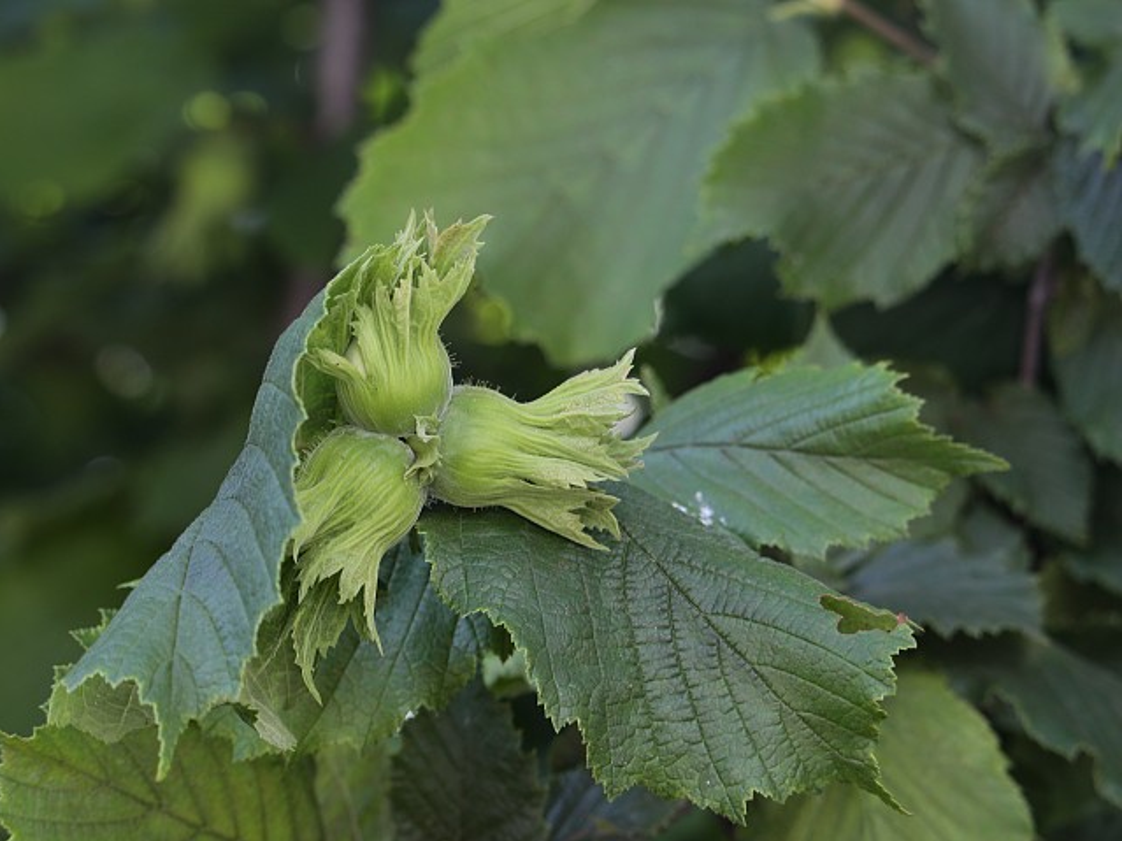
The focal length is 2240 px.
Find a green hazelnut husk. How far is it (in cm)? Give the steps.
Position in the image: (401, 327)
Opposite edges: (364, 427), (432, 218)
Size in the image = sqrt((432 - 364)**2 + (427 - 218)**2) = 220 px
Physical size ~ 3.8 cm
Distance from the camera = focal length * physical size / size in the image = 2240 * 3.8 / 220 = 38.7 cm
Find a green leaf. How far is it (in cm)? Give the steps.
Position in the image: (676, 654)
Opposite edges: (420, 527), (870, 741)
Size in the image = sqrt((870 - 420)**2 + (741 - 527)**2) = 498 px
Physical size ~ 8.7 cm
Distance from the camera = focal length * physical size / size in the image = 2240 * 8.7 / 498 = 39.1 cm
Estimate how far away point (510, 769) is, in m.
0.44
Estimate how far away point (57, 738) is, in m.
0.40
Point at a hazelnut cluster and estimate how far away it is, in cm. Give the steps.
Position in the image: (439, 427)
Opposite edges: (295, 645), (485, 216)
Size in the image = sqrt((485 - 295)**2 + (645 - 216)**2) = 469 px
Physical size ~ 8.1 cm
Distance from the camera = focal length * physical size / size in the image = 2240 * 8.1 / 469 = 38.7 cm
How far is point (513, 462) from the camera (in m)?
0.39
